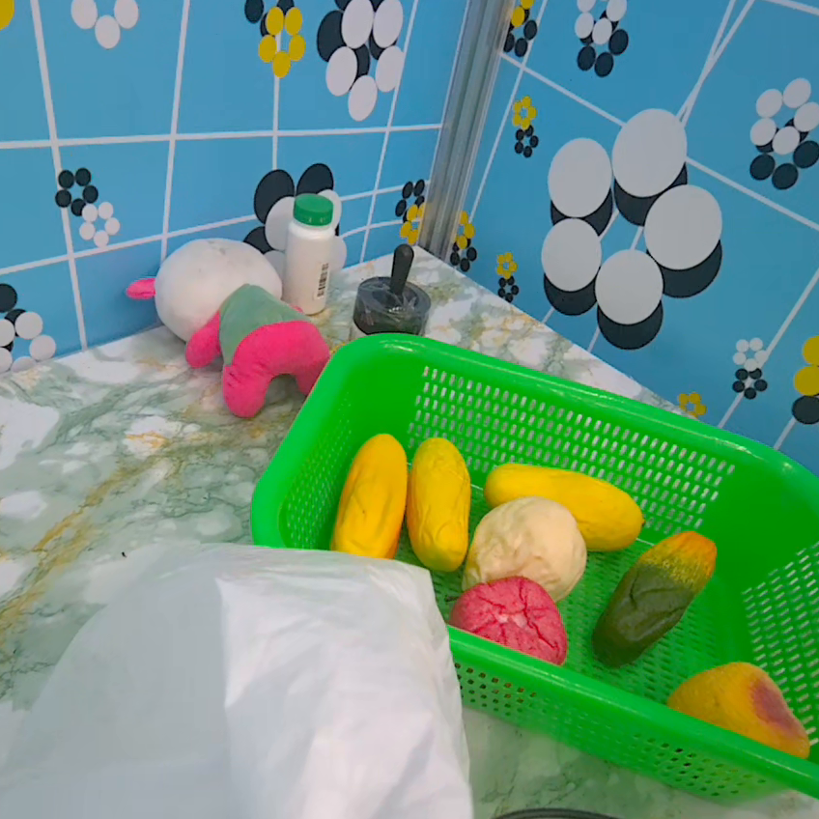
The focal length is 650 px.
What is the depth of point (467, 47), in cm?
74.5
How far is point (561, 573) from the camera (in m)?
0.419
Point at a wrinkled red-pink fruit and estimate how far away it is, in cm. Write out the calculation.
Location: (509, 613)
Edges: (464, 593), (565, 630)
Size in pixels = sqrt((565 - 464)^2 + (630 - 593)^2) = 108 px
Physical size ≈ 6.0 cm
Depth = focal length * physical size / size in pixels = 650 * 6.0 / 108 = 36.1 cm
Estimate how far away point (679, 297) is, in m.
0.698
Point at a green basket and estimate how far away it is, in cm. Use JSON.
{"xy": [792, 609], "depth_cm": 43.9}
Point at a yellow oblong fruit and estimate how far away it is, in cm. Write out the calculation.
Location: (606, 513)
Edges: (493, 470), (639, 534)
Size in pixels = sqrt((639 - 493)^2 + (534 - 470)^2) = 159 px
Physical size ≈ 11.6 cm
Depth = focal length * physical size / size in pixels = 650 * 11.6 / 159 = 47.4 cm
